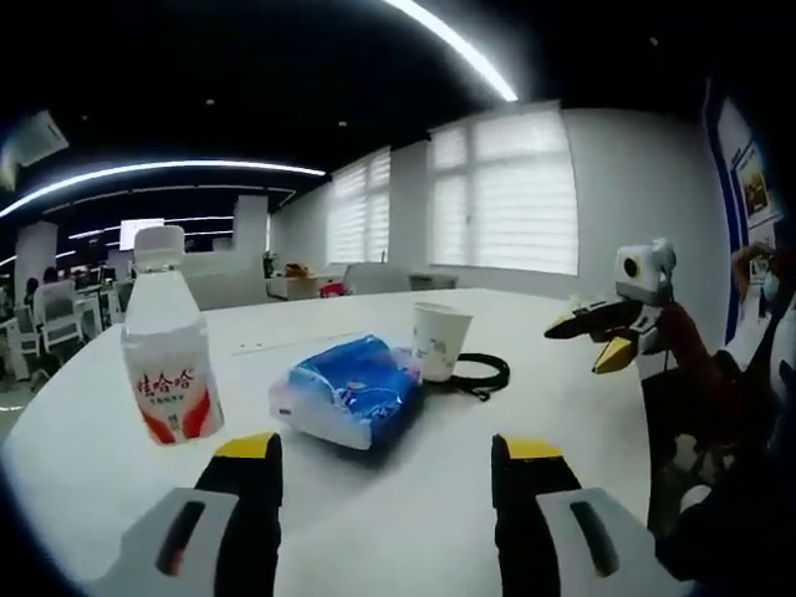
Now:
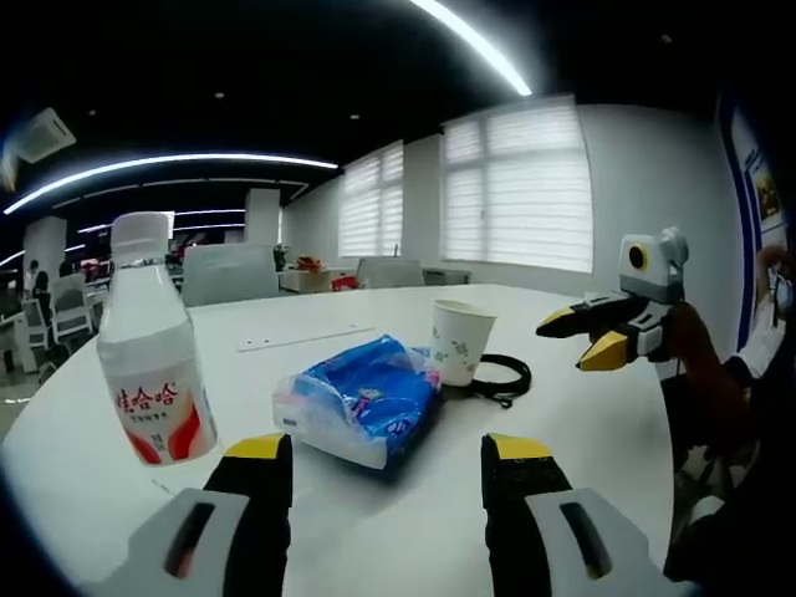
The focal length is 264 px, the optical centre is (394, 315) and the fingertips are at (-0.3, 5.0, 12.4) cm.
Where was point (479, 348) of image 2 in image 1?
[457, 346]
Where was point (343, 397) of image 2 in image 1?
[333, 387]
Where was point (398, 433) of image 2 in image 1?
[381, 417]
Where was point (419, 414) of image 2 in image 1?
[400, 403]
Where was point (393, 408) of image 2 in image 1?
[377, 397]
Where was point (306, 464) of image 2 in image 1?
[298, 450]
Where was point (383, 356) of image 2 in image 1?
[369, 353]
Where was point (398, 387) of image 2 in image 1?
[382, 380]
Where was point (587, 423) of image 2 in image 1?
[567, 417]
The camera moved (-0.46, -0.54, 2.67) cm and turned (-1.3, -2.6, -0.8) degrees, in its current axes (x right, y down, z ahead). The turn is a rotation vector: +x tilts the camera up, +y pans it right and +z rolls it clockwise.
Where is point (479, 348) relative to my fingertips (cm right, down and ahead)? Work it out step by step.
Match in image 1: (457, 346)
Lens distortion: too large to triangulate
Depth by eye ≈ 26.4 cm
Right of the camera ≈ 8.9 cm
Down from the camera ≈ 3.5 cm
Offset = (right, down, depth) - fingertips = (8.9, 3.5, 26.4) - (-0.3, 5.0, 12.4) = (9.2, -1.5, 14.0) cm
Between the fingers? no
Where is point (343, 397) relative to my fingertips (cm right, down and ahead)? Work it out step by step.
Match in image 1: (333, 387)
Lens distortion: small
Without the rotation = (333, 387) rotated by (1.3, 2.6, 0.8) degrees = (345, 379)
Parallax in y = 379 - 397 = -18 px
Pixels from centre = 379 - 315 = 64 px
Depth = (focal length * move down - pixels from centre * move ahead) / parallax = (264 * (-0.54) - 64 * 2.67) / (-18) = (-142.56 - 170.88) / (-18) = -313.44 / (-18) = 17.4 cm
Right of the camera ≈ -3.5 cm
Down from the camera ≈ 5.7 cm
Offset = (right, down, depth) - fingertips = (-3.5, 5.7, 17.4) - (-0.3, 5.0, 12.4) = (-3.2, 0.7, 5.0) cm
Between the fingers? no
